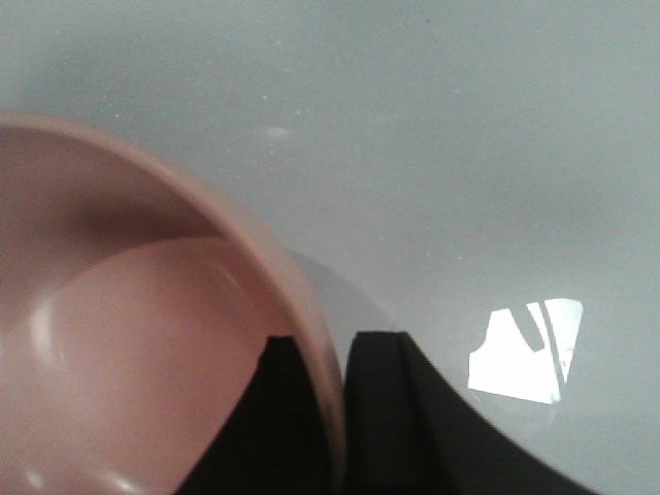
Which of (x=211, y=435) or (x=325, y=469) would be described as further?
(x=211, y=435)

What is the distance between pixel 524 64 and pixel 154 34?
0.388ft

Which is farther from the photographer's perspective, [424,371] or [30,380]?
[30,380]

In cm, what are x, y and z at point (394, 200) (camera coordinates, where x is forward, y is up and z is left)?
(16.3, 1.1, -2.2)

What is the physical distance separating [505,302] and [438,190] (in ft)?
0.14

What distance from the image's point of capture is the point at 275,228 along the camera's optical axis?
17.2 cm

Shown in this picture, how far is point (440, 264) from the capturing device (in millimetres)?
164

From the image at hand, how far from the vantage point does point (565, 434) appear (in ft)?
0.54

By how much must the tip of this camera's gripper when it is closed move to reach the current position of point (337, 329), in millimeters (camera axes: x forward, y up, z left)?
(56, 0, -1)

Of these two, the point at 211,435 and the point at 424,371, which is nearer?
the point at 424,371

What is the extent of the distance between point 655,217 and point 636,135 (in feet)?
0.08

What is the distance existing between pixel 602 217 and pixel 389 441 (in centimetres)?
11.1

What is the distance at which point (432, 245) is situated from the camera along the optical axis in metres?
0.16

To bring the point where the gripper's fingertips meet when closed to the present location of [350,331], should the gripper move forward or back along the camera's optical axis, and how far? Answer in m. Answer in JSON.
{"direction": "forward", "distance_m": 0.056}

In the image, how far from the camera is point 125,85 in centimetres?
17.5

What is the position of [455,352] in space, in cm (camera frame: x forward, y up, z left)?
(16.8, -3.8, -4.2)

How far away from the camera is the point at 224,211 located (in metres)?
0.16

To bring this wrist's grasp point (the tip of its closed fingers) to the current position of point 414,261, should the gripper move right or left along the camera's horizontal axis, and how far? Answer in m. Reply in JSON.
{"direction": "right", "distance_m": 0.025}

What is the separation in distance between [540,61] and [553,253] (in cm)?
5.7

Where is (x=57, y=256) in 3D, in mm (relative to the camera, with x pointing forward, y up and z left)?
(149, -6, 79)

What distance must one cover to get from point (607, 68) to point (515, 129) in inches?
1.15

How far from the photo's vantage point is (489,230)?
15.9cm

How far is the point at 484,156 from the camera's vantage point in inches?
6.13

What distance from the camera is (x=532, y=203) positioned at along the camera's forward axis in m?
0.15

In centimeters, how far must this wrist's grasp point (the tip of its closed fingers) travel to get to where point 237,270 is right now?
5.3
